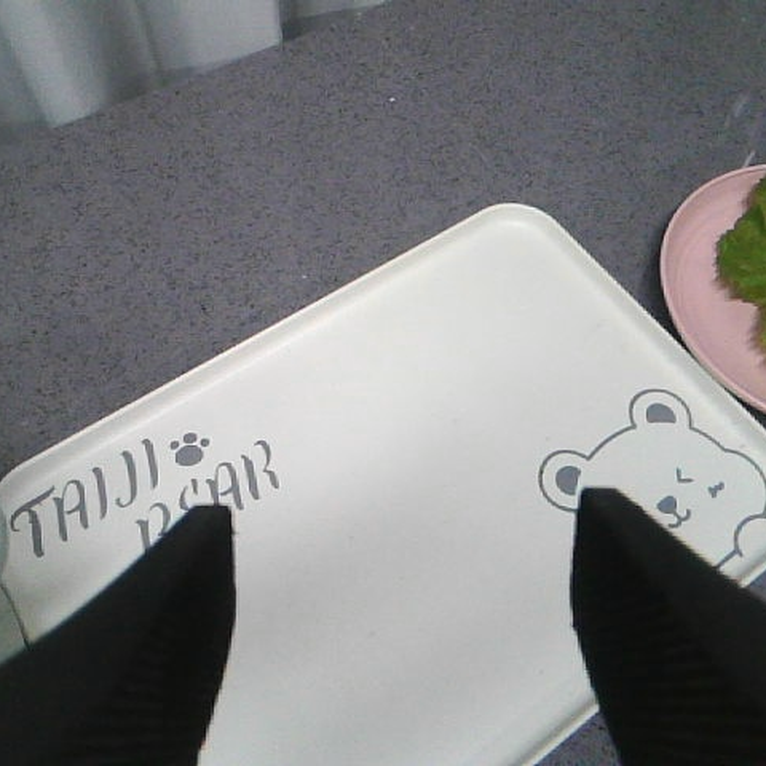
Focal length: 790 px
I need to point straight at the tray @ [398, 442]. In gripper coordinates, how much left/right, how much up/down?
right: 0.4 centimetres and down: 13.7 centimetres
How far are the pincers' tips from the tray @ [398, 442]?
31.6 centimetres
